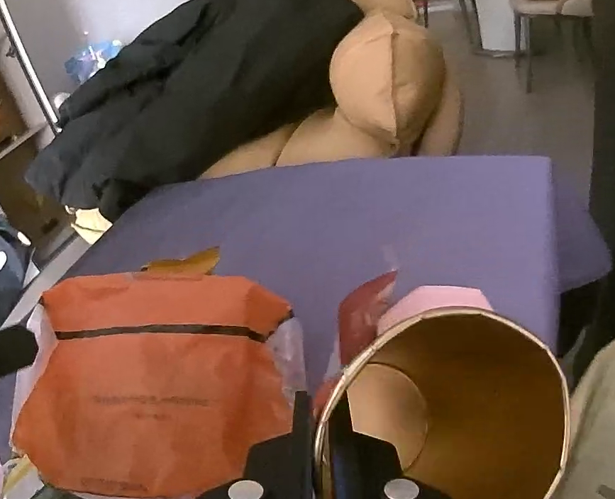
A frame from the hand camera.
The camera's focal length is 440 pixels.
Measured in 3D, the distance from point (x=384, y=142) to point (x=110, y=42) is 206 centimetres.
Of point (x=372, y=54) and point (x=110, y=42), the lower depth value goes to point (x=372, y=54).
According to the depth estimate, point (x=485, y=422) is 13 centimetres from the camera.
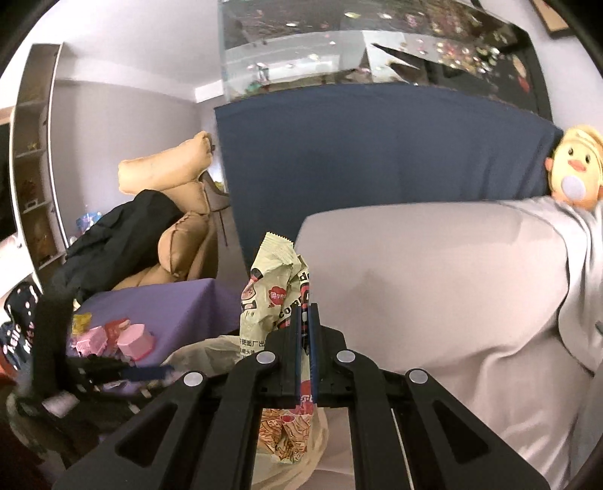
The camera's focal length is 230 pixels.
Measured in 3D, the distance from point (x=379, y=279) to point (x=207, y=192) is 116 centimetres.
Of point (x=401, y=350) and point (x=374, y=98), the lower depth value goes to point (x=401, y=350).
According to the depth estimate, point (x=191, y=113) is 352 centimetres from the camera.
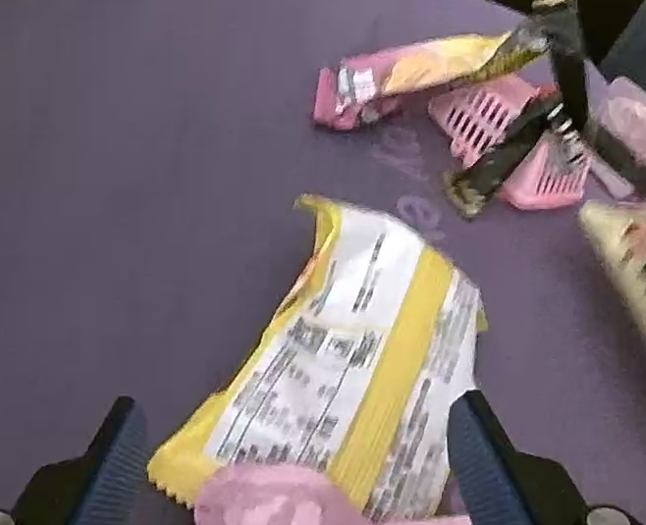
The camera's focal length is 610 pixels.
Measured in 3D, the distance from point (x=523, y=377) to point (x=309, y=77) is 18 centimetres.
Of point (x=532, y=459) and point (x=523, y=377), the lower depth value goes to point (x=532, y=459).
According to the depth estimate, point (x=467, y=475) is 10 centimetres from the camera.
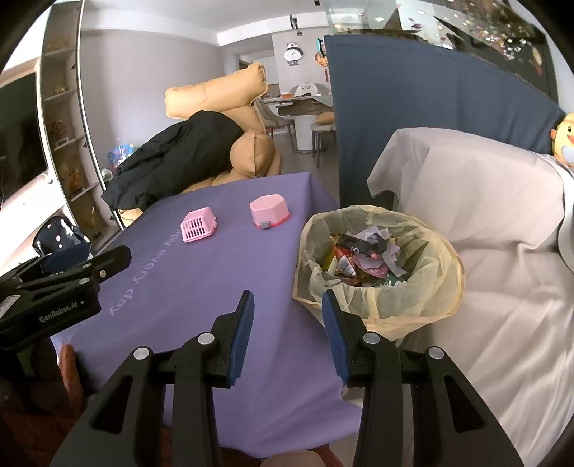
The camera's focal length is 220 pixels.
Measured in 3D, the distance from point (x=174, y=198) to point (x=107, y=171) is 178 centimetres.
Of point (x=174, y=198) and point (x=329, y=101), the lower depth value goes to point (x=174, y=198).
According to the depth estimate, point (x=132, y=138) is 186 centimetres from the camera.
